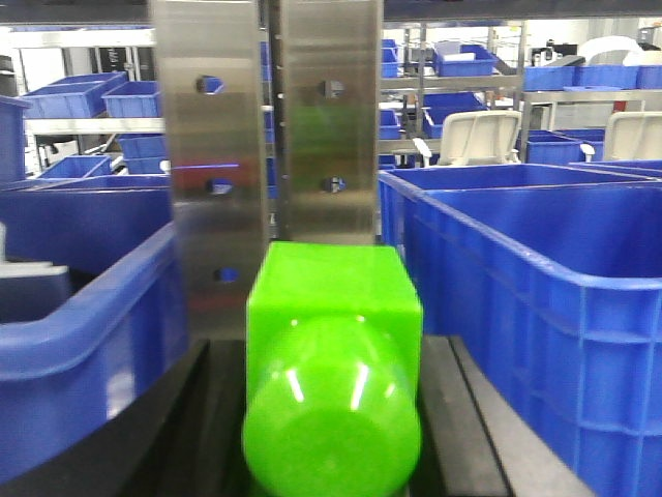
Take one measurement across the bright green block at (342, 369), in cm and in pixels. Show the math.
True span ≈ 3.2 cm
Opposite edges: (247, 368), (419, 370)
Apparent span = √((419 − 247)² + (370 − 368)²) = 172 px
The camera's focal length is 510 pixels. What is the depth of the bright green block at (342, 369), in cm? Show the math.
Depth = focal length × true span ÷ apparent span = 510 × 3.2 ÷ 172 = 9.5 cm
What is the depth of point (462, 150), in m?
2.522
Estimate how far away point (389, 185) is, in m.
0.825
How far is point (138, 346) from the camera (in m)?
0.286
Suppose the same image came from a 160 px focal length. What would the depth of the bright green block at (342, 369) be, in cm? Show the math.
Depth = focal length × true span ÷ apparent span = 160 × 3.2 ÷ 172 = 3.0 cm
